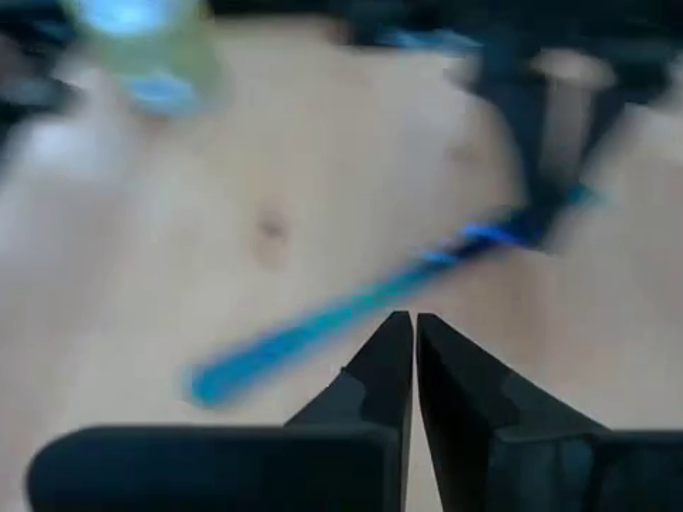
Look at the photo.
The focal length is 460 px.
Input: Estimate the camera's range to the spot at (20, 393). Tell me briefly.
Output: Around 0.210m.
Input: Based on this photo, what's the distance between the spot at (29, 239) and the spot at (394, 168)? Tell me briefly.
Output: Around 0.199m.
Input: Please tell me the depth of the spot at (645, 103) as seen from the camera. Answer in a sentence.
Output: The depth is 0.149m.
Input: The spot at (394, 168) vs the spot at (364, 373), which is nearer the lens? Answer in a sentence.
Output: The spot at (364, 373) is nearer the lens.
